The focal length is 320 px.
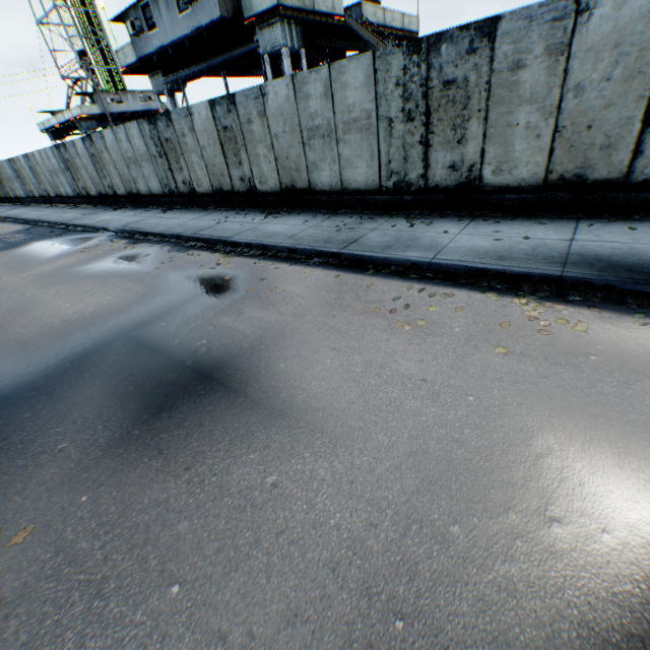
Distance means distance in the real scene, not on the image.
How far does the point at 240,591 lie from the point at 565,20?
28.5 feet

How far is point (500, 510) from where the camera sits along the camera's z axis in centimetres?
227

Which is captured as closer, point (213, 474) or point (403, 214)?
point (213, 474)

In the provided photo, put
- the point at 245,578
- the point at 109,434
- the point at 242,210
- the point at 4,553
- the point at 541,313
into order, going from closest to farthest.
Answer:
the point at 245,578, the point at 4,553, the point at 109,434, the point at 541,313, the point at 242,210

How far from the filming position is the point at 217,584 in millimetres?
2137

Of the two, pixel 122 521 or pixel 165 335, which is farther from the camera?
pixel 165 335

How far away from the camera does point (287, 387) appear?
3674mm

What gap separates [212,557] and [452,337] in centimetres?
328

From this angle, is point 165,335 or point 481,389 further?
point 165,335

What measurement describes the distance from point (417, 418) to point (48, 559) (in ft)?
10.3

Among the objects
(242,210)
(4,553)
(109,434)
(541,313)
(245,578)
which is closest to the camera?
(245,578)

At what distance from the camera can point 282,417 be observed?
3.29 m

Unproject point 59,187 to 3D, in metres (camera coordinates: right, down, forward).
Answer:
(-17.95, -9.30, 21.97)

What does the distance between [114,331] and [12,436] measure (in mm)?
2165

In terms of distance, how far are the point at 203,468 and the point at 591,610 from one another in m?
2.80

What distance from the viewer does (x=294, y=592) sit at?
2.04 metres

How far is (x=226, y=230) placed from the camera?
9656 mm

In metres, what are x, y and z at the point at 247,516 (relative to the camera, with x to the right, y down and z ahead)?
(-0.60, 1.47, 2.49)

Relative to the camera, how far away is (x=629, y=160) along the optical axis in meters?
5.70

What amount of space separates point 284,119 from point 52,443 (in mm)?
9374

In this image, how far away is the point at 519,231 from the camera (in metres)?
6.20

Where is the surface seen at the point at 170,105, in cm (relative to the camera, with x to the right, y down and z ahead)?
(-900, -1278, 1889)

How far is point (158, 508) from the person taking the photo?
265cm
